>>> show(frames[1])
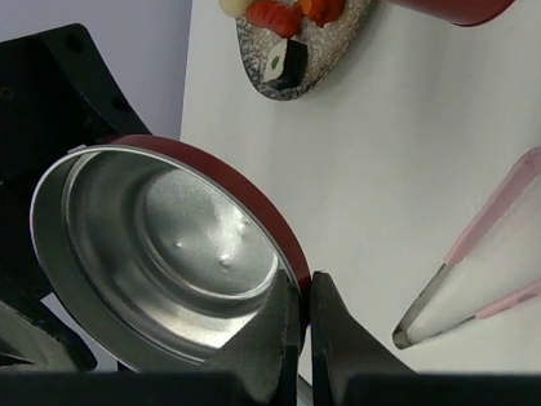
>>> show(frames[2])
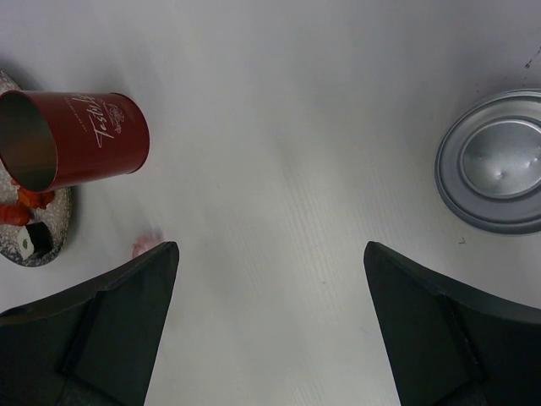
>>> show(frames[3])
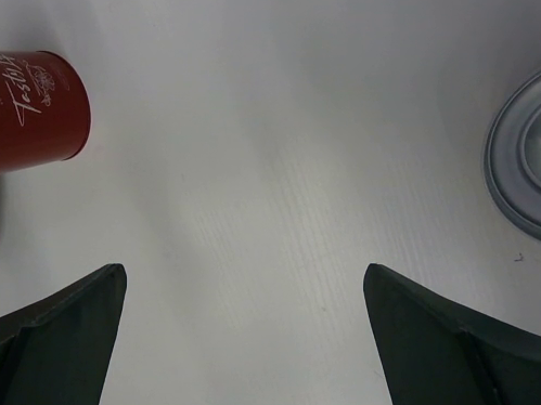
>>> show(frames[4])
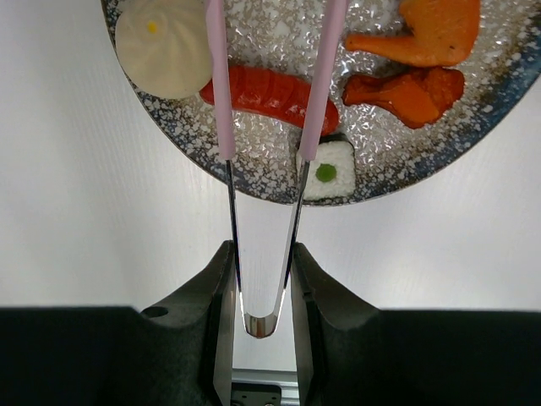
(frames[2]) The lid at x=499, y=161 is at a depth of 21.9 centimetres.
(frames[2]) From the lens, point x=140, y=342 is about 10.9 centimetres away.
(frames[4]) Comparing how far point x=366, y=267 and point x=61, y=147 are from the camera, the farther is point x=366, y=267.
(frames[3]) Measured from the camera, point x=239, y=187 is 28.5 centimetres away.
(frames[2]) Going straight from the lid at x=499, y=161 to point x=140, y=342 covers 23.6 centimetres.
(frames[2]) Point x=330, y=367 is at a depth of 32.2 centimetres.
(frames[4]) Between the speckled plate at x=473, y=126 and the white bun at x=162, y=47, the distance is 20.7 centimetres.
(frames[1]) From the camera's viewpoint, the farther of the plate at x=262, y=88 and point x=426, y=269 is the plate at x=262, y=88.
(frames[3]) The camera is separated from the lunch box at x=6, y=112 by 26.0 centimetres.
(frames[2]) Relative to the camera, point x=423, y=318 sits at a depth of 9.3 centimetres.
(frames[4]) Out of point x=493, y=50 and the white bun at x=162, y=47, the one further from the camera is point x=493, y=50.
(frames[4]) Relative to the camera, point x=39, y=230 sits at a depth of 30.8 centimetres.
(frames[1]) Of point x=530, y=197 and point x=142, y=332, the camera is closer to point x=142, y=332.
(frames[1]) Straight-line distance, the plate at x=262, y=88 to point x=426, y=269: 27.8 centimetres.
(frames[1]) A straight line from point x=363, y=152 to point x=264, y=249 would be 28.9 centimetres long.
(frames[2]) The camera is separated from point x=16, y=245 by 48.3 centimetres.
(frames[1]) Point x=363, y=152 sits 42.3 centimetres from the camera.
